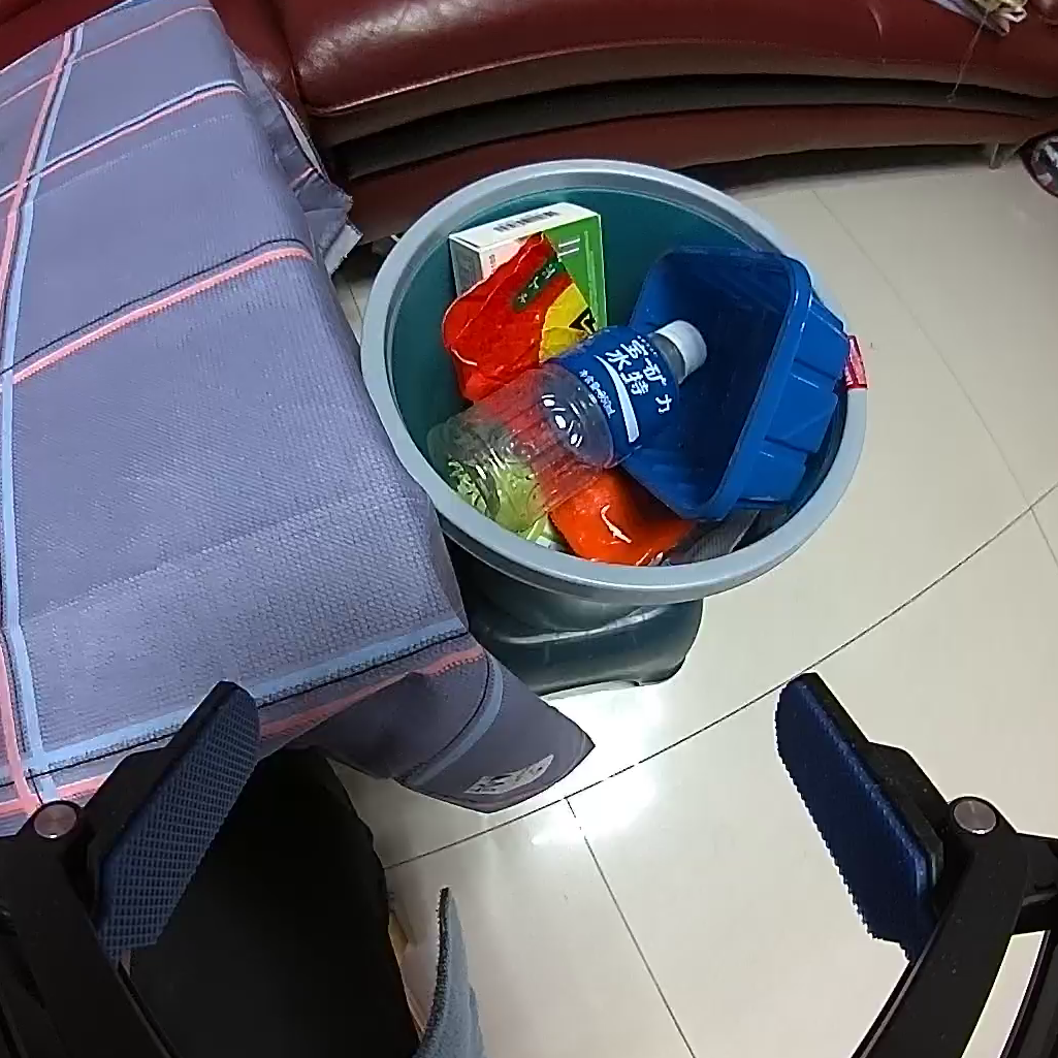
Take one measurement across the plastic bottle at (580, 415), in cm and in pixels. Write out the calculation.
Physical span ≈ 6.0 cm
Opposite edges: (539, 367), (619, 460)
Span in pixels = √((619 − 539)² + (460 − 367)²) = 123 px
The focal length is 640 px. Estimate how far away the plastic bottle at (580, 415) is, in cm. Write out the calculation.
Depth = focal length × physical span ÷ span in pixels = 640 × 6.0 ÷ 123 = 31.2 cm
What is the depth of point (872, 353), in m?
0.803
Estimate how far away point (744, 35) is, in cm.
53.0
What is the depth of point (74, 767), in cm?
14.7
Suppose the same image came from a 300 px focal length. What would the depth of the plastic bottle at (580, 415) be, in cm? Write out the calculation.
Depth = focal length × physical span ÷ span in pixels = 300 × 6.0 ÷ 123 = 14.6 cm
